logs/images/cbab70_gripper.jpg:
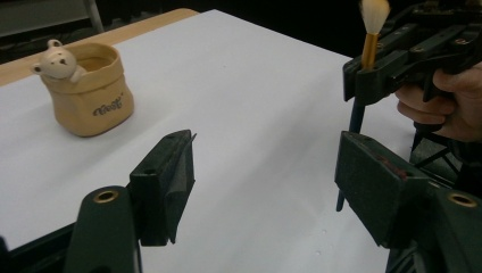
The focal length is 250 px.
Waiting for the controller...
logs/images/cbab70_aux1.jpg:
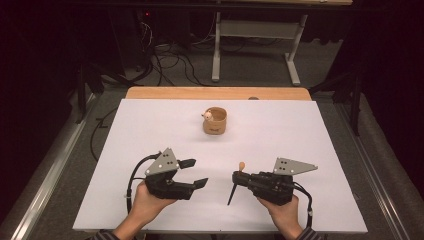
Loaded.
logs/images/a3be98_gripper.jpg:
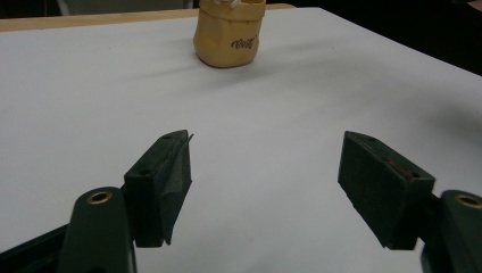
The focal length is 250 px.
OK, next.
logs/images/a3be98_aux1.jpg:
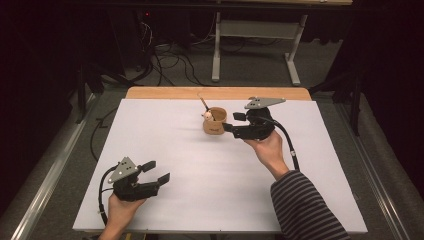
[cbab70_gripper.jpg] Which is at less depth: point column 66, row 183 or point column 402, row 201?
Point column 66, row 183 and point column 402, row 201 differ in depth, and the closer of them is point column 402, row 201.
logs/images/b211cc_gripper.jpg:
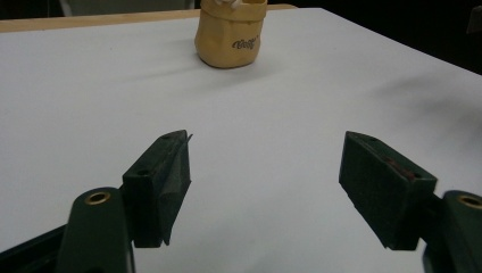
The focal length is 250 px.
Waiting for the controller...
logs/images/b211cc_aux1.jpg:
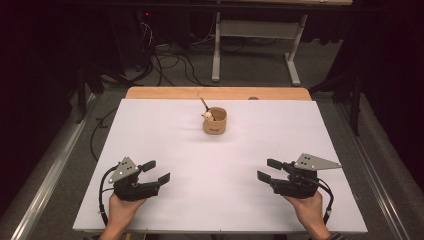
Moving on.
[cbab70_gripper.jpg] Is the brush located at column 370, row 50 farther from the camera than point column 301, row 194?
no
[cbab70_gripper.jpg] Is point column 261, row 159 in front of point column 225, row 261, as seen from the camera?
no
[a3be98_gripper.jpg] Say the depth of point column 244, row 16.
Along the camera's viewing axis, point column 244, row 16 is 27.9 cm out.
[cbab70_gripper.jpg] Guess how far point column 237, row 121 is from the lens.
From where the picture was taken, point column 237, row 121 is about 33.2 cm away.
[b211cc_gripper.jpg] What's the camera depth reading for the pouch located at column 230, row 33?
The pouch located at column 230, row 33 is at a depth of 28.4 cm.
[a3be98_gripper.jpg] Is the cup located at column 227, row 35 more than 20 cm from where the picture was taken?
yes
